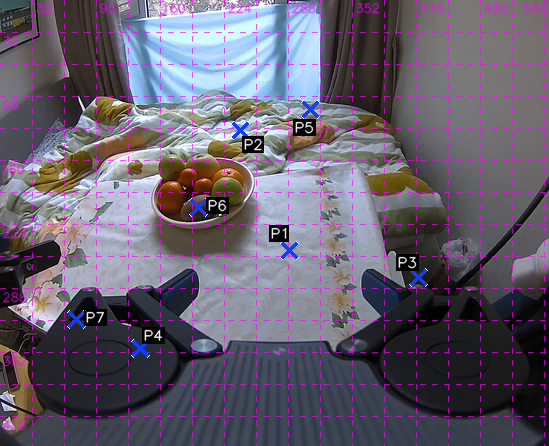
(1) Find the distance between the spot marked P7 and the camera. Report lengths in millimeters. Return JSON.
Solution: {"value_mm": 61}
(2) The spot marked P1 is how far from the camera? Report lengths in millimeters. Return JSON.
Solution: {"value_mm": 389}
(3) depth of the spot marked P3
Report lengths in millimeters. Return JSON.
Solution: {"value_mm": 667}
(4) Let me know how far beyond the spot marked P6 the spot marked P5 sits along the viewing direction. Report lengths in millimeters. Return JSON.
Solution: {"value_mm": 839}
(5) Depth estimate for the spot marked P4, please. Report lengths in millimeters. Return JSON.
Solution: {"value_mm": 50}
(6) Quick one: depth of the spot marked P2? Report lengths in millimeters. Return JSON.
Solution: {"value_mm": 1077}
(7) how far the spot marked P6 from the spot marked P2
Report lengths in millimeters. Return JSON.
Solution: {"value_mm": 760}
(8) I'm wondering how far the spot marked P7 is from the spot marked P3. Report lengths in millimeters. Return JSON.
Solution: {"value_mm": 796}
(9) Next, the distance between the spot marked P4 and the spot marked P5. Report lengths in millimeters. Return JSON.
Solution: {"value_mm": 1330}
